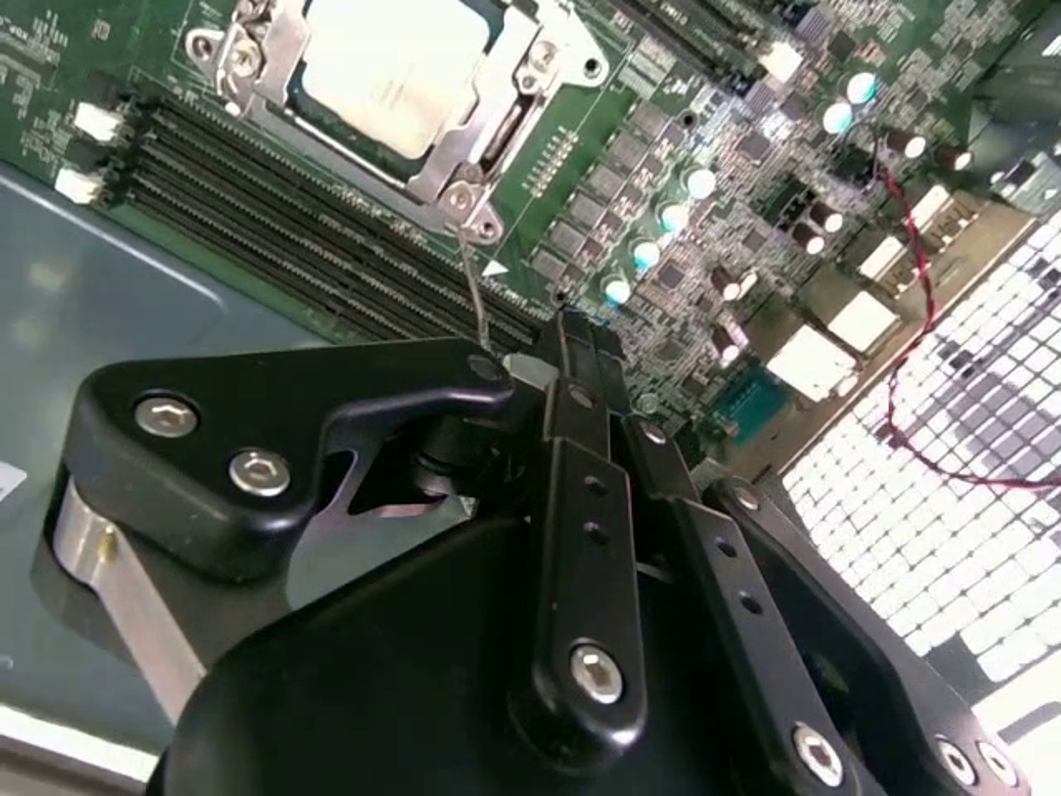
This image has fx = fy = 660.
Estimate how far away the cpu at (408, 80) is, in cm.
18.1
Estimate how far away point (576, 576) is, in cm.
7.3
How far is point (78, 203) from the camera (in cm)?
18.6
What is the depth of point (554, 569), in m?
0.073
